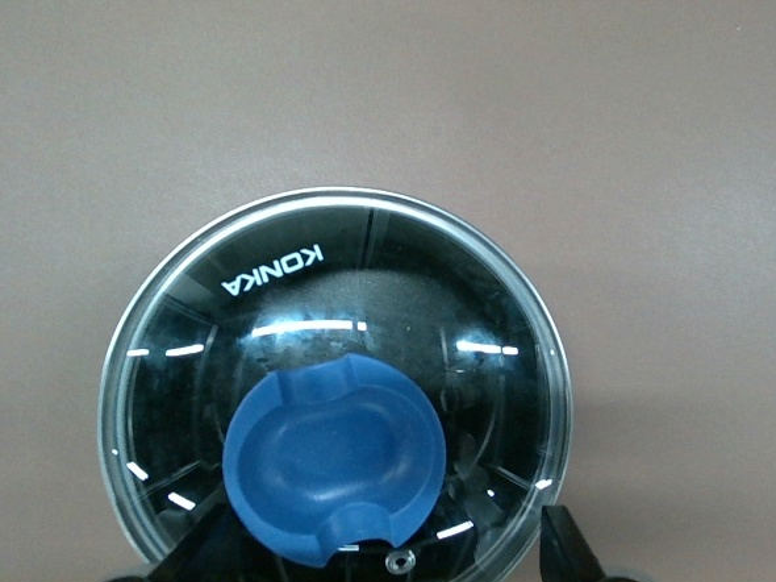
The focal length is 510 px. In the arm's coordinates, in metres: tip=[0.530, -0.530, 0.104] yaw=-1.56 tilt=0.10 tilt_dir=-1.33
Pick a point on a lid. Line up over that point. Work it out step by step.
Lid: pixel (366, 444)
Spot straight below the gripper: (393, 514)
Offset right in the picture ≈ -0.008 m
Offset up in the picture ≈ 0.027 m
Picture right, in the arm's axes = (cos(yaw), sin(yaw)) = (cos(-1.56), sin(-1.56)) = (0.011, -1.000)
Picture up, in the arm's axes = (-sin(yaw), cos(yaw)) = (1.000, 0.011)
Move = offset right · picture right + offset up · picture up = -0.008 · (0.011, -1.000) + 0.027 · (1.000, 0.011) = (0.027, 0.008) m
Target = tip + move = (0.530, -0.530) + (0.027, 0.008) = (0.557, -0.522) m
Distance to move = √(0.027² + 0.008²) = 0.028 m
Lined up to begin with (within 0.02 m)? 0.028 ≥ 0.02, so no
